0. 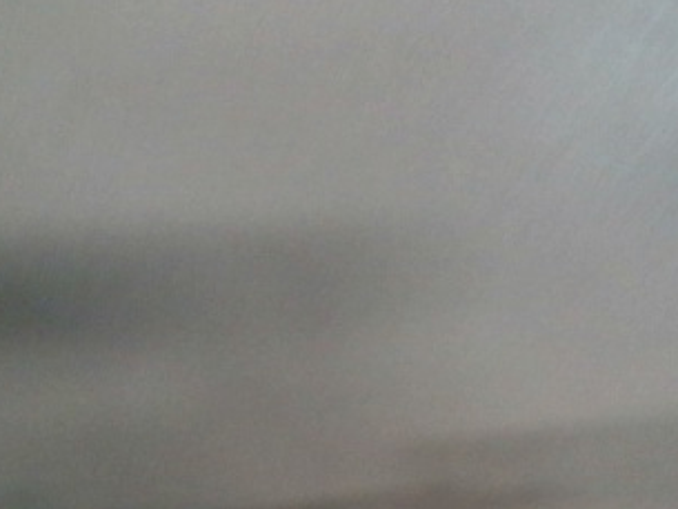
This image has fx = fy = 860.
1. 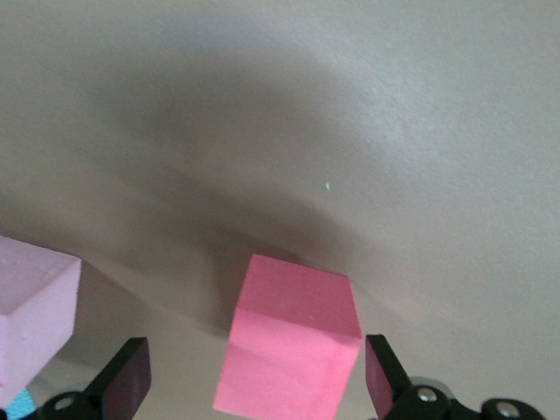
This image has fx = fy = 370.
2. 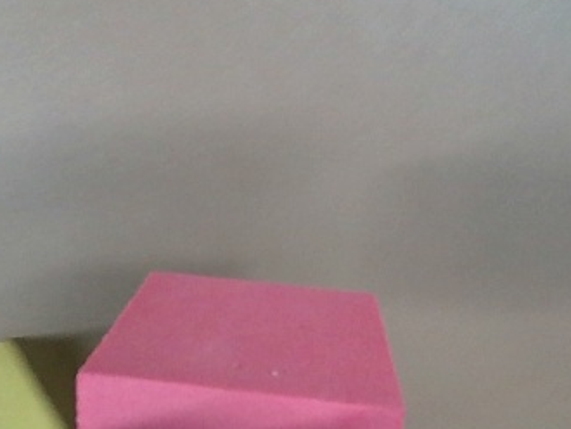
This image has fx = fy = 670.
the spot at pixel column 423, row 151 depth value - 11.2 inches
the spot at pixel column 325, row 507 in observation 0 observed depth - 9.4 inches
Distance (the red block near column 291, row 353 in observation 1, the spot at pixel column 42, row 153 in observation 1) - 6.8 inches
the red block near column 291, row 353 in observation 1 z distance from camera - 6.6 inches
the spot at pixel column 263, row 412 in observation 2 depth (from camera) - 4.7 inches
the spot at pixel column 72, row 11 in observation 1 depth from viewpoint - 7.1 inches
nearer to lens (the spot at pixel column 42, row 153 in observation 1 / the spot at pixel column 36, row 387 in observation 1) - the spot at pixel column 42, row 153 in observation 1
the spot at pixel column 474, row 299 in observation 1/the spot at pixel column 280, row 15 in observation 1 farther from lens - the spot at pixel column 474, row 299 in observation 1
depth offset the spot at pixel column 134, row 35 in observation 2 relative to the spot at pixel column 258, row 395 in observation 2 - 6.2 inches
